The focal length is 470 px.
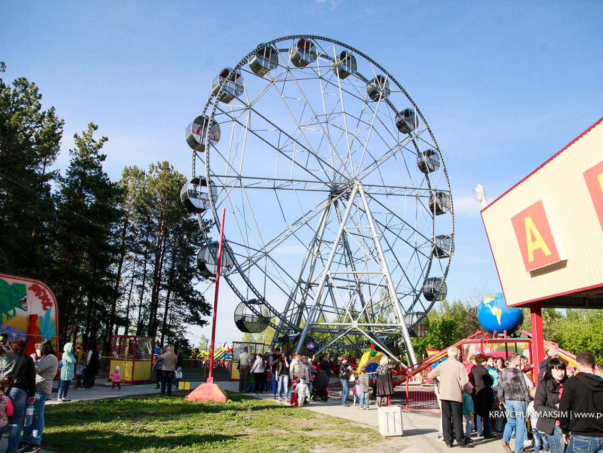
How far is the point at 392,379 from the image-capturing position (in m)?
13.3

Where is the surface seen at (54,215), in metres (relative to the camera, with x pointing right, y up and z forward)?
(-15.12, 0.68, 29.04)

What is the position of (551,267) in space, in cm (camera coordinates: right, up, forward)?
(557, -91, 1033)

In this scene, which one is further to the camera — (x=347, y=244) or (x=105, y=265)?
(x=105, y=265)

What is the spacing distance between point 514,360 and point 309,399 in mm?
9270

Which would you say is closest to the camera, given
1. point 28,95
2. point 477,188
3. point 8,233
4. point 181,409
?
point 181,409

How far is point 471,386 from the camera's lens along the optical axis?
832 centimetres

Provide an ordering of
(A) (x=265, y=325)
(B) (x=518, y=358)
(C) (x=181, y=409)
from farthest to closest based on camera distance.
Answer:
1. (A) (x=265, y=325)
2. (C) (x=181, y=409)
3. (B) (x=518, y=358)

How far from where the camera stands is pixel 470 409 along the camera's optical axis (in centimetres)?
847

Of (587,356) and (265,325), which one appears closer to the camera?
(587,356)

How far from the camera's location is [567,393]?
4665mm

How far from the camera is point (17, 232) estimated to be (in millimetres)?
26759

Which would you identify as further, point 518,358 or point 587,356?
point 518,358

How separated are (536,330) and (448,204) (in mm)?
14306

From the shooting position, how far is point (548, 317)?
2234 inches

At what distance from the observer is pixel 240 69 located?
20334mm

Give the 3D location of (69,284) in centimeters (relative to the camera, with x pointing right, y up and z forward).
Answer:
(-1613, -402, 3293)

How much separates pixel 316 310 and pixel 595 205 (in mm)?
13044

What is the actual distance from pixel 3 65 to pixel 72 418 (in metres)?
26.9

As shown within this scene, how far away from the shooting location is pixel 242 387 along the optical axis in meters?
16.8

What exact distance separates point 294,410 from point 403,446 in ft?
16.0

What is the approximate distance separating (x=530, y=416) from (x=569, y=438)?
3298 mm

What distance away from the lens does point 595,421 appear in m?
4.36
